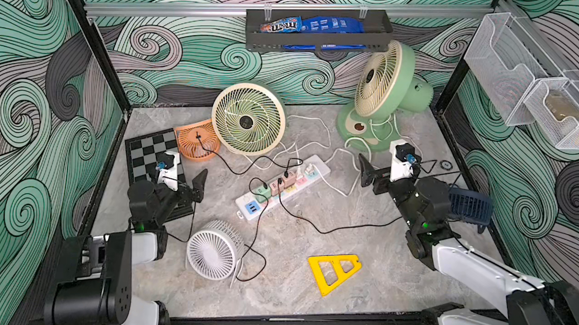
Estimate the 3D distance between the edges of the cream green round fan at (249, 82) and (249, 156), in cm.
23.0
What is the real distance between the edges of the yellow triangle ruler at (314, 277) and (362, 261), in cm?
13.1
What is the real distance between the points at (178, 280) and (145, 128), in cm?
55.0
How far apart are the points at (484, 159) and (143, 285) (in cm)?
105.4
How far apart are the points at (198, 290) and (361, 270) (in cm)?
41.4
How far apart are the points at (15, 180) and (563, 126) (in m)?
1.15
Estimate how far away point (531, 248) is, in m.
0.86
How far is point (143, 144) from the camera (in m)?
1.08
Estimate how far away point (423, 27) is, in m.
1.02
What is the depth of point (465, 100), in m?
1.13
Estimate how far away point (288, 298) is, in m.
0.81
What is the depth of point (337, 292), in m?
0.82
